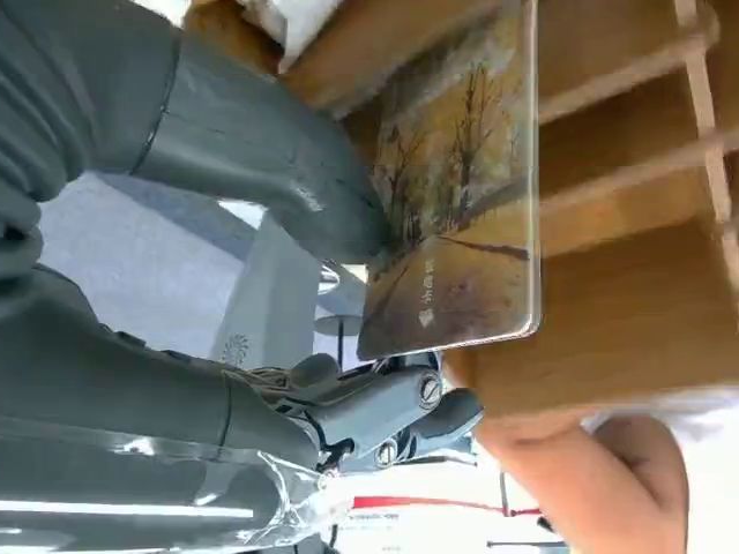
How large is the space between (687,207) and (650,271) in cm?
2.7

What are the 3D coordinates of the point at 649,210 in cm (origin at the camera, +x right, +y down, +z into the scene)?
(10.5, -2.5, 18.3)

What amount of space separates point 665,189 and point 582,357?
0.221ft

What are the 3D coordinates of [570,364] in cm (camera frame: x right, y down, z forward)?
(7.6, 3.3, 18.6)

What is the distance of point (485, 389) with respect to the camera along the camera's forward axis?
20.1cm

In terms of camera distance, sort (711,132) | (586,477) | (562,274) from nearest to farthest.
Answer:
(711,132)
(562,274)
(586,477)

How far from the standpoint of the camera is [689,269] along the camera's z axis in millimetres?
178

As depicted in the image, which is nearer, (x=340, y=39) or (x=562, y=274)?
(x=340, y=39)

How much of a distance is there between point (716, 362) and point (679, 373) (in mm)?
12

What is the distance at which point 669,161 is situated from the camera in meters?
0.120

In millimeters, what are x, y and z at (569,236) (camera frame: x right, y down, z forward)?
(80, -16, 197)

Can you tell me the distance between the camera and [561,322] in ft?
0.638

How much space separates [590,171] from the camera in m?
0.130

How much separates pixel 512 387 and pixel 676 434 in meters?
0.513

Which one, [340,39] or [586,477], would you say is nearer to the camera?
[340,39]

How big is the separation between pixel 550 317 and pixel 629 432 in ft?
1.665

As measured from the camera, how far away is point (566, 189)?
0.434 ft

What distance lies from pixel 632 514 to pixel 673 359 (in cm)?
45.0

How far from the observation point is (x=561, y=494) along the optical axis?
510 millimetres

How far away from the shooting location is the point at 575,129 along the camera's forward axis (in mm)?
139

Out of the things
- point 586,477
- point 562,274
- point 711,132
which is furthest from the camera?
point 586,477

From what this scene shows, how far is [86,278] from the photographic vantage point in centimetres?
200.4
